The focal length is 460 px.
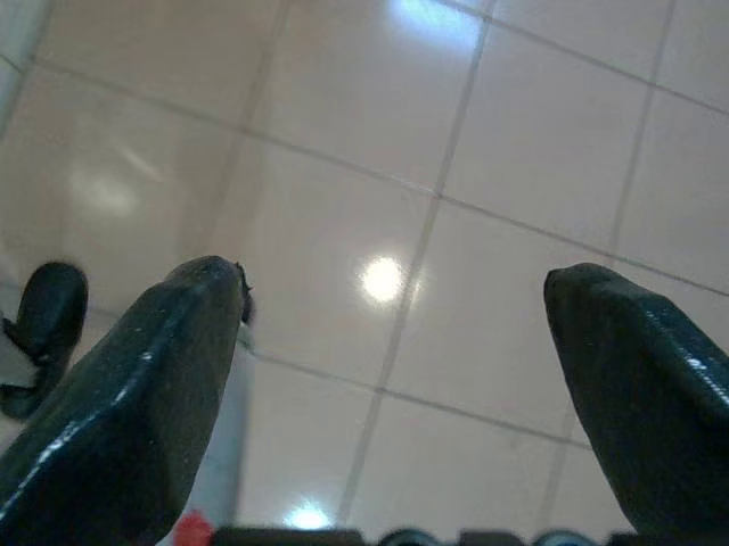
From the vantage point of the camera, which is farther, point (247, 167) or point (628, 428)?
point (247, 167)

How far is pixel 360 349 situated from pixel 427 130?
1.092 feet

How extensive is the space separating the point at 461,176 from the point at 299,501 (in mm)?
510

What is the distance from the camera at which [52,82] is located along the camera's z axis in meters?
0.612

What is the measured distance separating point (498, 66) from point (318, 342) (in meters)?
0.498

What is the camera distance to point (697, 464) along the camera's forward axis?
61mm

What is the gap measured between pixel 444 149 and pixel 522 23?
251mm

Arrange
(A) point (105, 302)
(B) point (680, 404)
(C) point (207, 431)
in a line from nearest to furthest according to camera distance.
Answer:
1. (B) point (680, 404)
2. (C) point (207, 431)
3. (A) point (105, 302)

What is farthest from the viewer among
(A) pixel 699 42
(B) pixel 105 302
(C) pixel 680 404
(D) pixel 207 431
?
(A) pixel 699 42

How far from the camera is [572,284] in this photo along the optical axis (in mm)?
90

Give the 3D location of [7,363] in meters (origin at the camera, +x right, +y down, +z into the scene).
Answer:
(-0.416, 0.112, 0.533)

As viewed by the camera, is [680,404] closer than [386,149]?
Yes

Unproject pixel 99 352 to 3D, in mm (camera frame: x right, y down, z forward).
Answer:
(-37, 12, 64)

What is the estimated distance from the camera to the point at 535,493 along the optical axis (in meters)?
0.667

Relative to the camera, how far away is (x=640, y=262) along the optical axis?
72.1cm

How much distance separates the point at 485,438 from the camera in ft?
2.173

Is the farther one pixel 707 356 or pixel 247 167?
pixel 247 167

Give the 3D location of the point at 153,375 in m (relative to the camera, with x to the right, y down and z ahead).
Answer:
(-0.028, 0.015, 0.062)

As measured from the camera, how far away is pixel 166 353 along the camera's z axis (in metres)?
0.065

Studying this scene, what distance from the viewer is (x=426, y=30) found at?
69.4 centimetres

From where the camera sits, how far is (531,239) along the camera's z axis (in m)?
0.686

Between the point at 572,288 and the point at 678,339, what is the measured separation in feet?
0.082

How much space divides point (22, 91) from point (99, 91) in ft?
0.322
